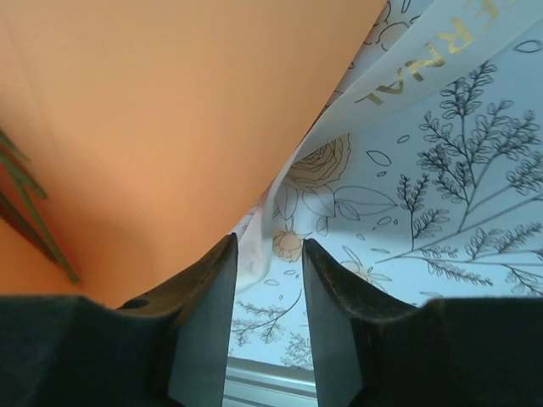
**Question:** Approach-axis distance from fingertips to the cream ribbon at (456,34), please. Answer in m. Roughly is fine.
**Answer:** 0.02 m along the approach axis.

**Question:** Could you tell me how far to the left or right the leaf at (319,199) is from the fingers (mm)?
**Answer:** For the leaf at (319,199): 22 mm right.

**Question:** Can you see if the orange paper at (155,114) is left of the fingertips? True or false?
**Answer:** true

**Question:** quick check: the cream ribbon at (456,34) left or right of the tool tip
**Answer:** I'm going with right.

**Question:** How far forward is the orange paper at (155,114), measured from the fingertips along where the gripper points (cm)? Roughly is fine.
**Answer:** Around 6 cm forward.

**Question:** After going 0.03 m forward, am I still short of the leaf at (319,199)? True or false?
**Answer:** false

